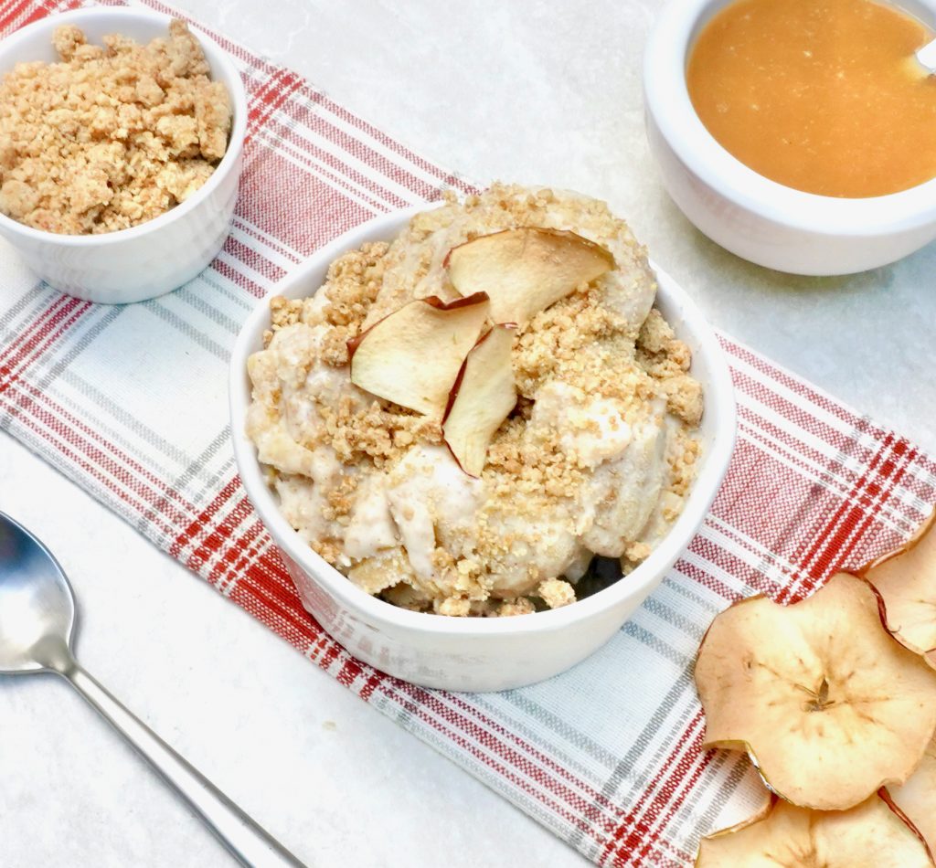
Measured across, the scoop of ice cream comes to 10 centimeters.
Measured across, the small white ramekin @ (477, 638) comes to 11 centimeters.
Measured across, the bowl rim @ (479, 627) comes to 11 centimeters.
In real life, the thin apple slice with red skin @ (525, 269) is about 4 centimeters long.
